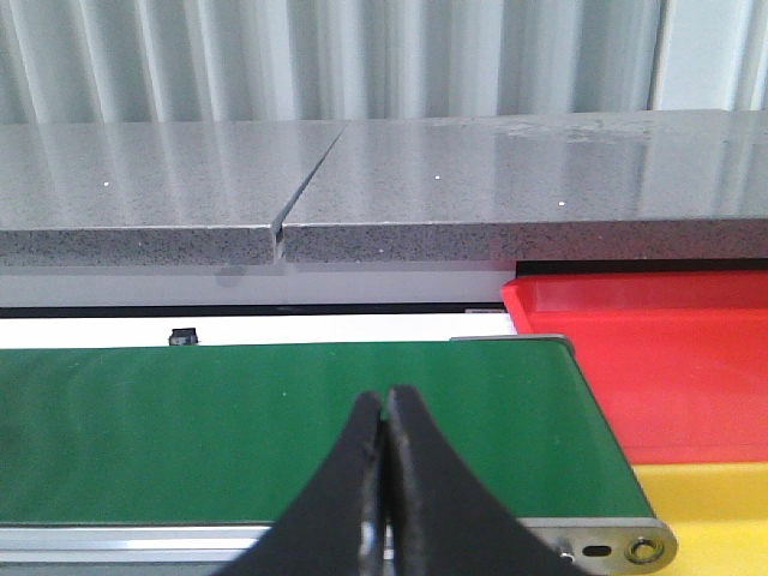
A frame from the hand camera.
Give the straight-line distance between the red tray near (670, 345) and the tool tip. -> About 0.431 meters.
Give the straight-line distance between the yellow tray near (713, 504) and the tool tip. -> About 0.275 meters.
